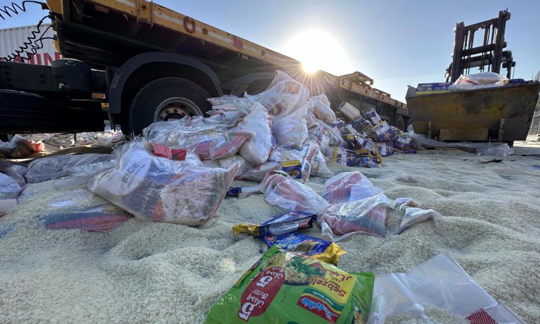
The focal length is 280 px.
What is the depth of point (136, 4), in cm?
279.2
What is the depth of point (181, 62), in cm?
340.9
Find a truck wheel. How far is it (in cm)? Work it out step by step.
Position in the image: (166, 102)
Edge pixels: (129, 113), (206, 91)
Size in the image = √((206 - 129)² + (113 - 91)²) = 80 px
Physical size ≈ 96.0 cm
Distance = focal length × physical size / size in the image = 280 × 96.0 / 80 = 336.0 cm
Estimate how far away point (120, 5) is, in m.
2.707
